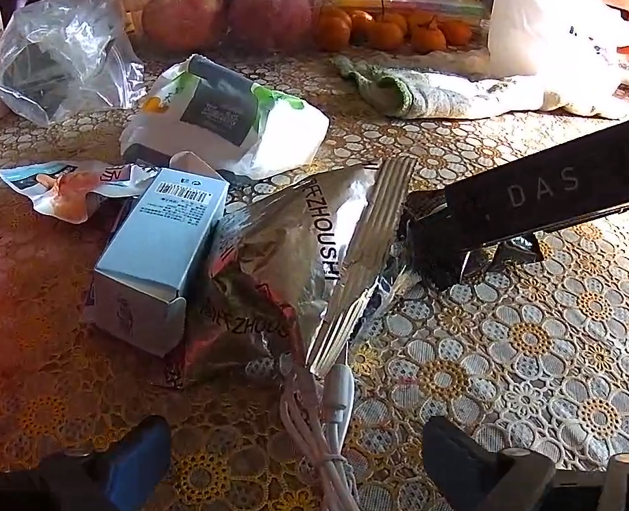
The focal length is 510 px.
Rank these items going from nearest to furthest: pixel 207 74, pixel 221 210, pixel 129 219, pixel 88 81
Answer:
pixel 129 219
pixel 221 210
pixel 207 74
pixel 88 81

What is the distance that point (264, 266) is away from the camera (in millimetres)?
162

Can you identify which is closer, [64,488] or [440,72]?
[64,488]

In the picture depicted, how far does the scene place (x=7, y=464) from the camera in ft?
0.486

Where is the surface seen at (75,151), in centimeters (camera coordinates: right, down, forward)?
(-16.3, -7.5, 32.1)

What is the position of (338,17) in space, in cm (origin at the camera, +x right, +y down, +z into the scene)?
(2.6, -24.5, 48.8)

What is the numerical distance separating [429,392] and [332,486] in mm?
58

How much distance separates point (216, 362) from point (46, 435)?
70mm

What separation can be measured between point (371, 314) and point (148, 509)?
107 millimetres

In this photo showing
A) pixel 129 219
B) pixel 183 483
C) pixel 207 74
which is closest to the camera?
pixel 183 483

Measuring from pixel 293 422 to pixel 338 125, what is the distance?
0.241 meters

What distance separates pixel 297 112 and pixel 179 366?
16.2 centimetres

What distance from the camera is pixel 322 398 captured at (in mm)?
157

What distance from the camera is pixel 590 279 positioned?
24.0 cm

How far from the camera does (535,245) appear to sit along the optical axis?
23.7cm

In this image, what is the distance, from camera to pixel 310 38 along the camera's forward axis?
18.94 inches

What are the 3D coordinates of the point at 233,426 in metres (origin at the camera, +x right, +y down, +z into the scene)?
(-0.028, 0.059, 0.170)

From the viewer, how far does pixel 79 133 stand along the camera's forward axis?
34.4cm

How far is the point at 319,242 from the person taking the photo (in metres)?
0.166

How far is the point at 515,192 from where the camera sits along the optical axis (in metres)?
0.129

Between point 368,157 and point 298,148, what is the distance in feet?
0.168

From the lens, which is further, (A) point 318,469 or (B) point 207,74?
(B) point 207,74

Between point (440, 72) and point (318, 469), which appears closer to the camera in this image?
point (318, 469)
